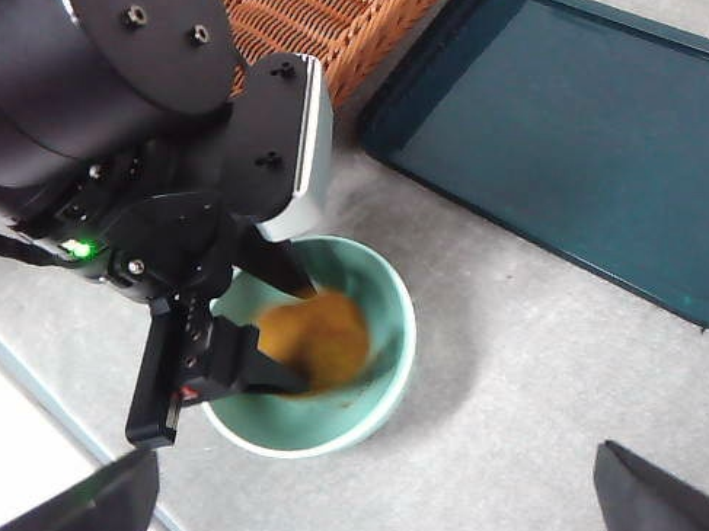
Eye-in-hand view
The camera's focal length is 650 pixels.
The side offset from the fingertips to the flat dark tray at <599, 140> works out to 13 cm right.
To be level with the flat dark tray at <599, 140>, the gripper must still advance 30 cm.
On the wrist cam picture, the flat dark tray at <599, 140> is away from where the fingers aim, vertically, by 2 cm up.
